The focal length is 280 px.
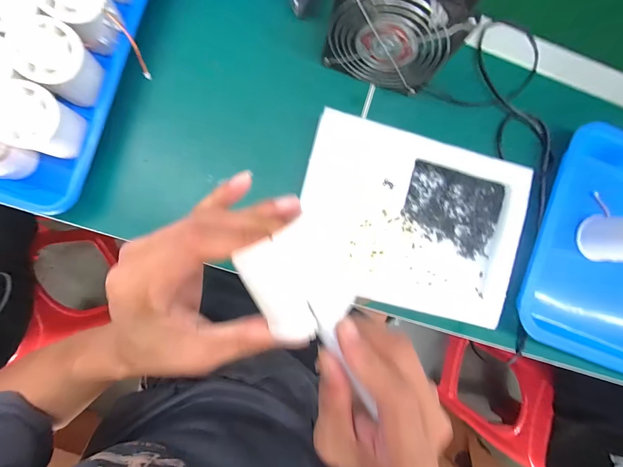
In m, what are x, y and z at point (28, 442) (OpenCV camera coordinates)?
(-0.223, 0.165, 0.218)

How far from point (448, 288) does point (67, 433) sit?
0.51m

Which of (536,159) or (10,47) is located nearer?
(10,47)

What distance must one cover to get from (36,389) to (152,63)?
33.2 cm

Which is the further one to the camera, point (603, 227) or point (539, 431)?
point (539, 431)

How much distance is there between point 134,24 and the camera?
28.2 centimetres

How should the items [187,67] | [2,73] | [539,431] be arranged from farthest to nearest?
[539,431] > [187,67] > [2,73]

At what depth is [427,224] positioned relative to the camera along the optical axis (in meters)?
0.32

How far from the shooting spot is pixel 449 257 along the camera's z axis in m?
0.32

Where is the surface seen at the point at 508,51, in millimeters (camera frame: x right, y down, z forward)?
(241, -223, 339)

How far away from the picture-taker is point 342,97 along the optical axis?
0.34 metres

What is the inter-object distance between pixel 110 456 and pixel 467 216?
1.337 ft

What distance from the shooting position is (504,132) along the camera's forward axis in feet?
1.12

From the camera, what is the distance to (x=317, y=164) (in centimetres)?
29.7

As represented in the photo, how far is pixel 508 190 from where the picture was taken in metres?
0.32

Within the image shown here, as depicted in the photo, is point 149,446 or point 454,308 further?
point 454,308

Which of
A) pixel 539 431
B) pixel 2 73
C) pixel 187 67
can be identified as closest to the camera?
pixel 2 73

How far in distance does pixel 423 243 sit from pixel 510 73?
0.24 meters

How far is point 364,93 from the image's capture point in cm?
32.7

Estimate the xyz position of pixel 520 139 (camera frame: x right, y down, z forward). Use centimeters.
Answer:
(25.2, -11.3, 33.5)

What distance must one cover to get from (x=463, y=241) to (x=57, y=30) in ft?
1.47

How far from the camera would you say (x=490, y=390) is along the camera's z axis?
3.777ft

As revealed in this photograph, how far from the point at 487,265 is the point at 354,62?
0.899 ft
